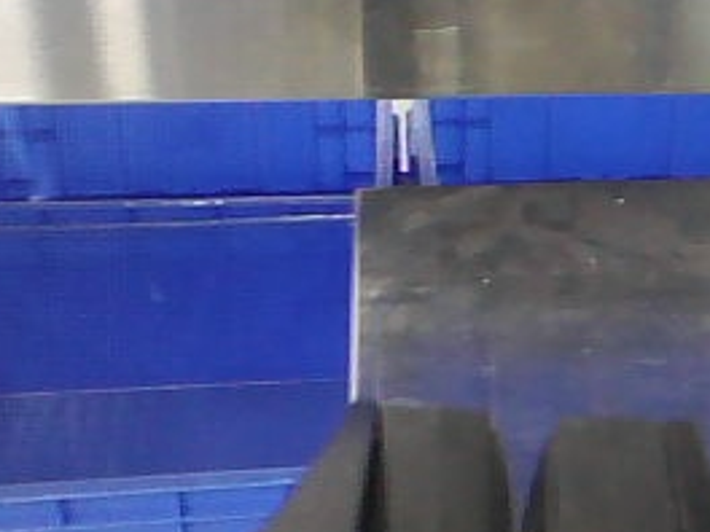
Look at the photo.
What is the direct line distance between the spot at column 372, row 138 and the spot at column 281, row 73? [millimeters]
903mm.
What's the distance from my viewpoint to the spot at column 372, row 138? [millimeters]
1495mm.
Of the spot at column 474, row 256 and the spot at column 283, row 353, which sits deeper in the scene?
The spot at column 283, row 353.
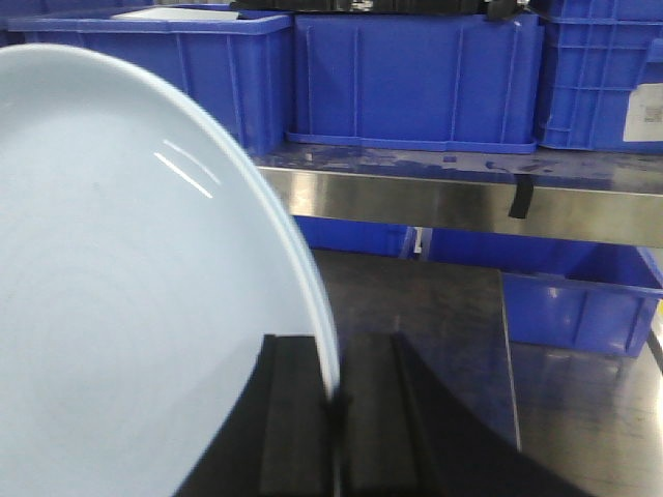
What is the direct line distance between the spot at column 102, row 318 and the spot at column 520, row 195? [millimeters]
476mm.
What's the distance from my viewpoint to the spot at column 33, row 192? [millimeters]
166mm.
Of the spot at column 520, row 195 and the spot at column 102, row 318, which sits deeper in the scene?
The spot at column 520, row 195.
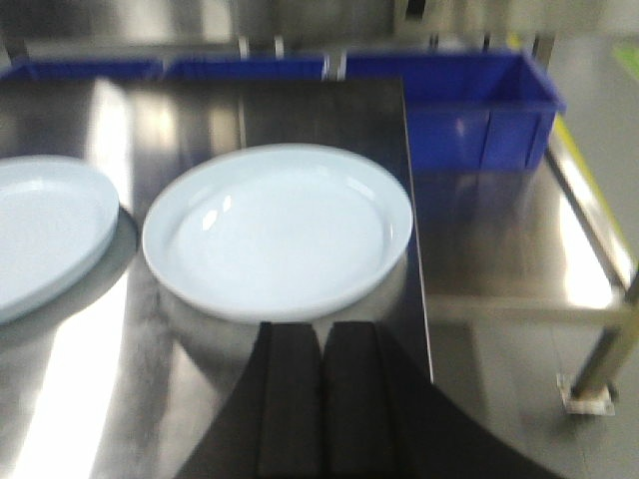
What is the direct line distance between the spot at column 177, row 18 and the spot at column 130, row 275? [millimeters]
350mm.
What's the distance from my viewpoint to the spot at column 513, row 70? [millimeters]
1072mm.
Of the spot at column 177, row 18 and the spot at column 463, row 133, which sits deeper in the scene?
The spot at column 463, row 133.
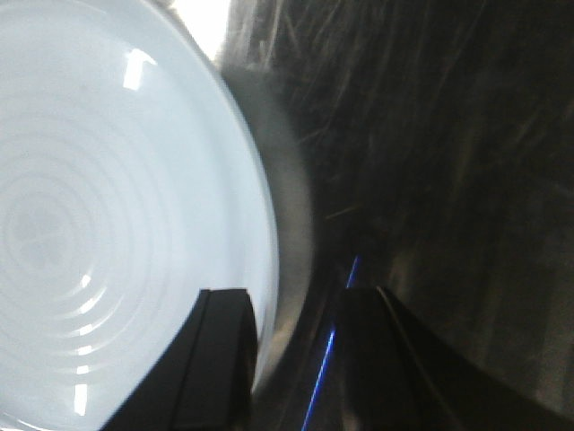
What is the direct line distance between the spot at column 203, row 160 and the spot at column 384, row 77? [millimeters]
64mm.
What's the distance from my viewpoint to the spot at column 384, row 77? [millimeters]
135mm.
